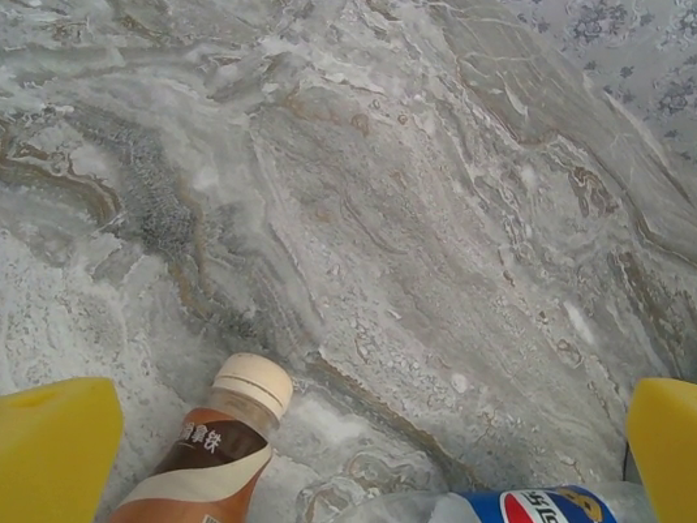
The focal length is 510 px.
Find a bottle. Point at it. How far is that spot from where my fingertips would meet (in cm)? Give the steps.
Where the fingertips would meet: at (373, 407), depth ≈ 9.3 cm
Bottle: at (201, 484), depth ≈ 17.5 cm
Ahead = object depth − fingertip depth = 17.5 − 9.3 = 8.2 cm
Right of the fingertips ≈ -5.8 cm
Down from the fingertips ≈ 5.8 cm
Distance = √(ahead² + right² + down²) = √(8.2² + (-5.8)² + 5.8²) = 11.6 cm
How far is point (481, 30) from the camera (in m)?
0.432
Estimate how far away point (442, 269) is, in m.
0.312
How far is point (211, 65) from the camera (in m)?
0.293
